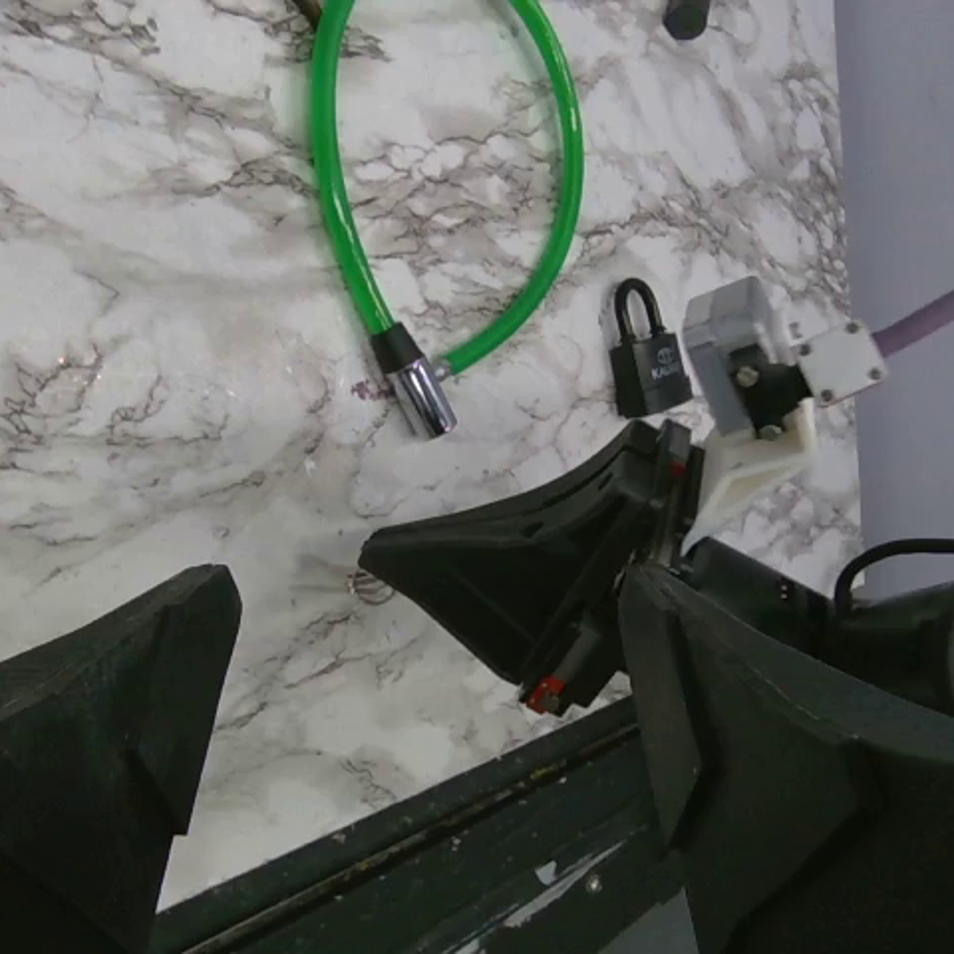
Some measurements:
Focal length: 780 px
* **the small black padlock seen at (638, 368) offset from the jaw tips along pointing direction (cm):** 29.4
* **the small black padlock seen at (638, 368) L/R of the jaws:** right
